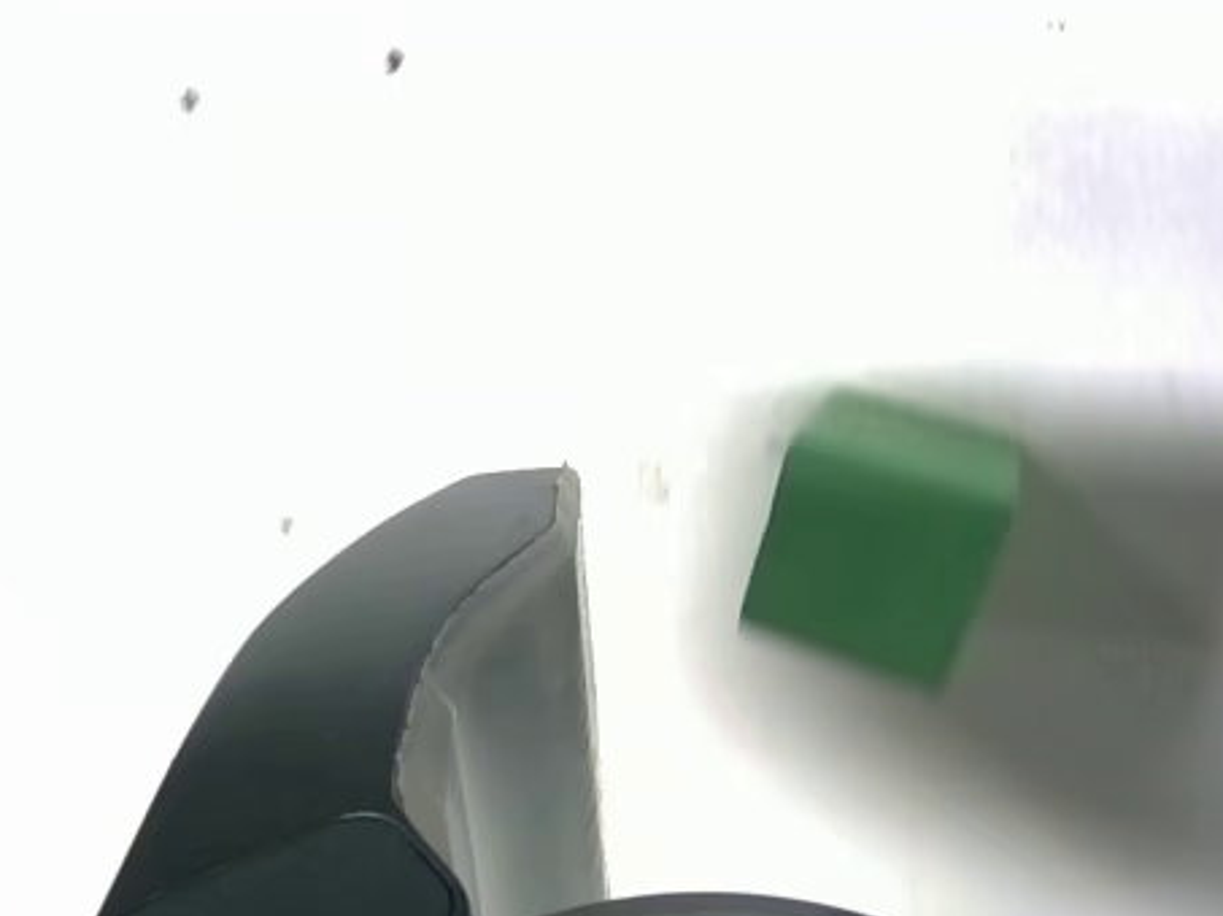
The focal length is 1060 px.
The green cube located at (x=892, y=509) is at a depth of 19.1 cm.
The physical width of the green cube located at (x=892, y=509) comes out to 4.0 cm.
